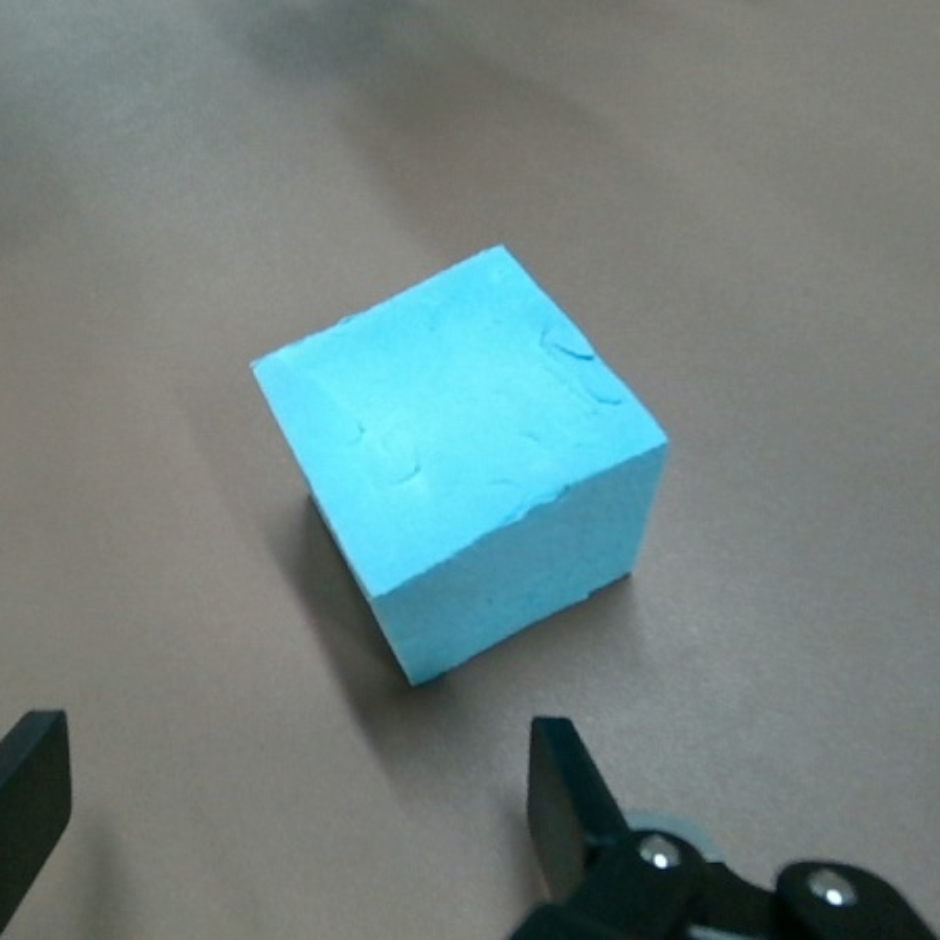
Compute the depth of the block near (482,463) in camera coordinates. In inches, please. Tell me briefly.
Measured from the camera, the block near (482,463) is 5.9 in away.
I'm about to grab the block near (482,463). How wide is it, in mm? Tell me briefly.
Width-wise, the block near (482,463) comes in at 60 mm.
